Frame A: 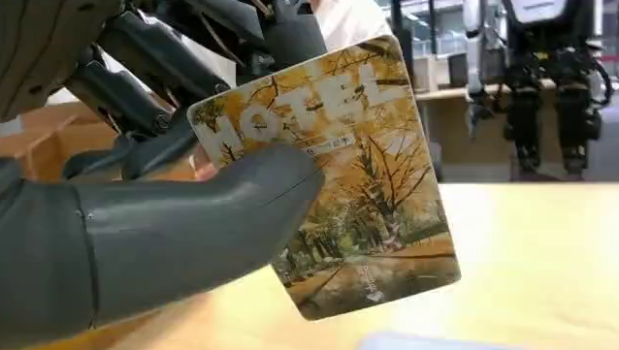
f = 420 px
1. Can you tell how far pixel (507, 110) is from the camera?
1.65 meters
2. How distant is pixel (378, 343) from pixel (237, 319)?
0.11 meters
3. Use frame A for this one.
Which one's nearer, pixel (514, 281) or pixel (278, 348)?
pixel (278, 348)
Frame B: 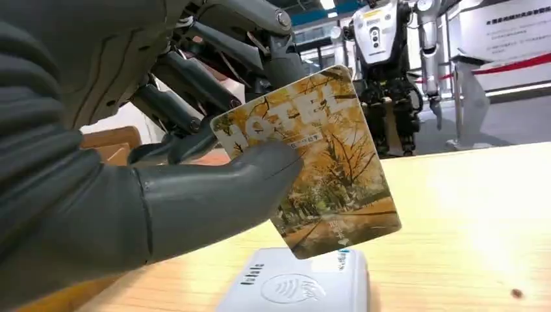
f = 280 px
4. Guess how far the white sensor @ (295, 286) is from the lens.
0.16 meters
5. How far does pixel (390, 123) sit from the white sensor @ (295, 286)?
1.68 meters
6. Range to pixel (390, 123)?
1.68 meters
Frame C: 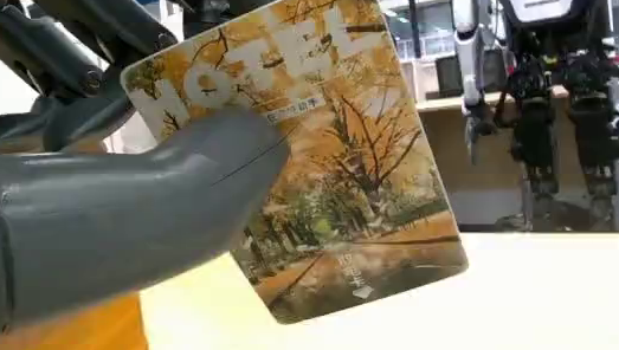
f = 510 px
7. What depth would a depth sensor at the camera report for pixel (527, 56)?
1.64 meters
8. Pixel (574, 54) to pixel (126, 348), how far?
1.63 meters
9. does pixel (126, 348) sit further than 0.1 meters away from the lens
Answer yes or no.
yes
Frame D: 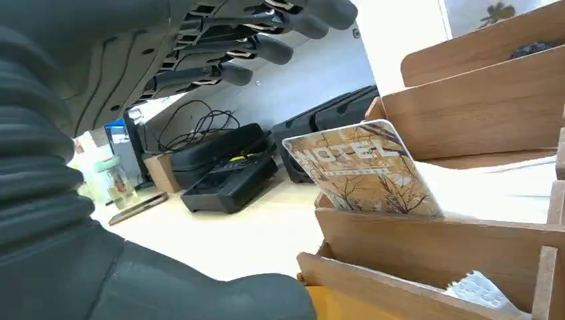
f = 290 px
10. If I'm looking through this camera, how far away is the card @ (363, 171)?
0.11 meters
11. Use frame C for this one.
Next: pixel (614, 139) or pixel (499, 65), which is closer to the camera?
pixel (614, 139)
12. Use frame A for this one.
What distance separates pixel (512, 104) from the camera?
1.63 meters
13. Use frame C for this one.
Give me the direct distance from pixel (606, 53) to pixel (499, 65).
0.32 meters
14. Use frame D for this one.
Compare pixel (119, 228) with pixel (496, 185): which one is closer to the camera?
pixel (496, 185)
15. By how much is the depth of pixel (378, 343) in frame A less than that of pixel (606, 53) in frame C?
1.39 meters
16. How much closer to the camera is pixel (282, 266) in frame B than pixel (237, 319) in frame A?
0.06 meters
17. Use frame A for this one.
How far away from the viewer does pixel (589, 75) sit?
1.42 meters
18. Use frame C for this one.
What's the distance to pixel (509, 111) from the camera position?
1.73 meters
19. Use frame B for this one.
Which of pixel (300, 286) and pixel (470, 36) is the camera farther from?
pixel (470, 36)
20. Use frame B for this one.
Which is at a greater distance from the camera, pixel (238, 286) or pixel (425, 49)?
pixel (425, 49)
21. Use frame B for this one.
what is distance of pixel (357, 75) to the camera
1.79 meters
